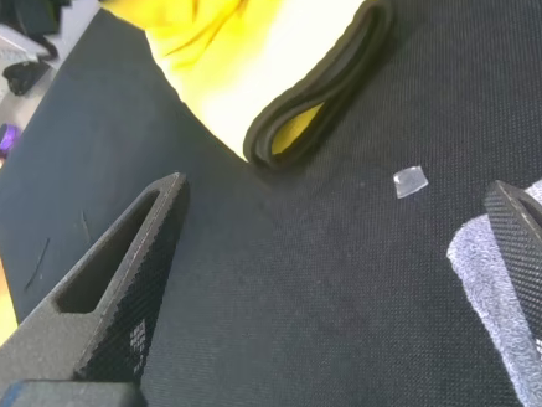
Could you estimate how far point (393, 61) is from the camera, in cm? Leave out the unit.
23.4
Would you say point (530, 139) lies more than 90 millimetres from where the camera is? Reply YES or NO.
YES
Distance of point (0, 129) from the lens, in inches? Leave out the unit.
87.4
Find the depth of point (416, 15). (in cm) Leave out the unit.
23.6
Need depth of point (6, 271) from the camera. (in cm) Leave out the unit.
44.2
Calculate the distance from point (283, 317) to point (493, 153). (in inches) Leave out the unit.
5.4
